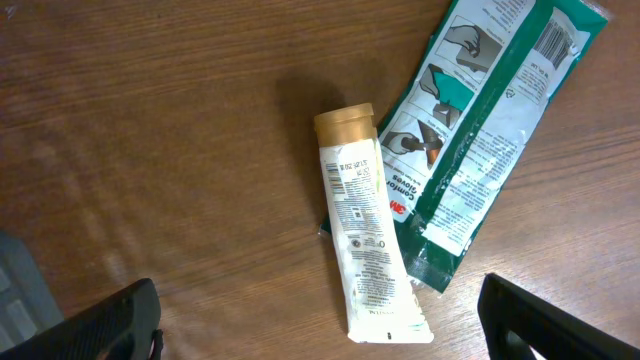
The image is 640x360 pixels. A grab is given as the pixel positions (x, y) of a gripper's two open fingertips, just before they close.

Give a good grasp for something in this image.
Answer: [[321, 254], [395, 226]]

